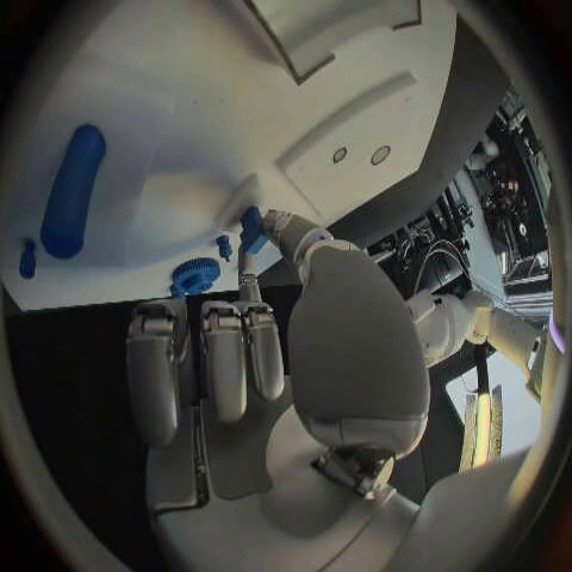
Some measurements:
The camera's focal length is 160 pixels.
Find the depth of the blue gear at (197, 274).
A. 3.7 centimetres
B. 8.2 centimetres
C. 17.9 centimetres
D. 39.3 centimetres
C. 17.9 centimetres
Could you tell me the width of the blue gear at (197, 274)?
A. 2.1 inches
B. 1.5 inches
B. 1.5 inches
